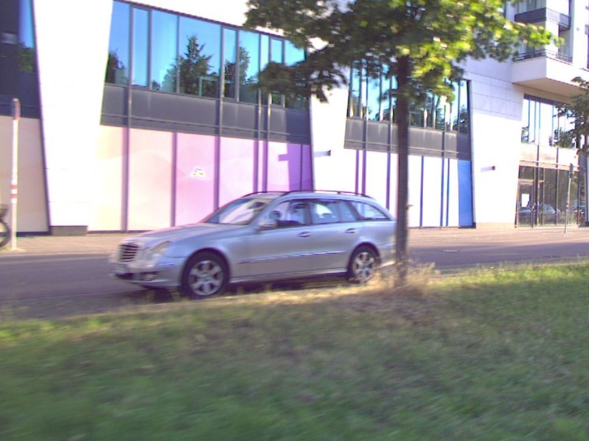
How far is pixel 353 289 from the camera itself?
848 centimetres

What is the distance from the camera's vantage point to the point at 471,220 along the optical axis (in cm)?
2916

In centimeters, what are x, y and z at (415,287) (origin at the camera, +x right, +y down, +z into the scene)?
(153, 81, 767)

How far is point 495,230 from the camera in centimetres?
2654

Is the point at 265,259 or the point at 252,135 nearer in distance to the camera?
the point at 265,259

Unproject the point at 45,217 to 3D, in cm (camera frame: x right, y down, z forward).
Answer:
(-697, -10, 1808)

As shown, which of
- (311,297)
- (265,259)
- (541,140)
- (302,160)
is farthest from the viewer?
(541,140)

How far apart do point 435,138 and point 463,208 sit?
3743 millimetres

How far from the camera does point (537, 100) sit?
32.1 m

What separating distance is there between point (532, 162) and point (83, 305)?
94.9 ft

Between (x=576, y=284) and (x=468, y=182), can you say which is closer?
(x=576, y=284)

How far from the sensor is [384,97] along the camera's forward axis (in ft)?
21.0

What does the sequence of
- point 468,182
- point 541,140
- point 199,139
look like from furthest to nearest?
point 541,140 > point 468,182 > point 199,139

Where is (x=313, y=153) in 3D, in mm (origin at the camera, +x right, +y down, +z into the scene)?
(749, -2455, 23356)

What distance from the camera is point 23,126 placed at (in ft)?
57.8

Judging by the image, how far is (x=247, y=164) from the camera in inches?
858

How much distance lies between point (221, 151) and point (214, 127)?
81 centimetres

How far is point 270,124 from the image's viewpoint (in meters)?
22.2

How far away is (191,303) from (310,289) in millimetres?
2003

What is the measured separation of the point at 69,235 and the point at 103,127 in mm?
3288

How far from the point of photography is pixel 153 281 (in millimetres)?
8051

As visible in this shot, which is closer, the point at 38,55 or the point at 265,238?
the point at 265,238

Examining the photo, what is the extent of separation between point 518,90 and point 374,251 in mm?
24154
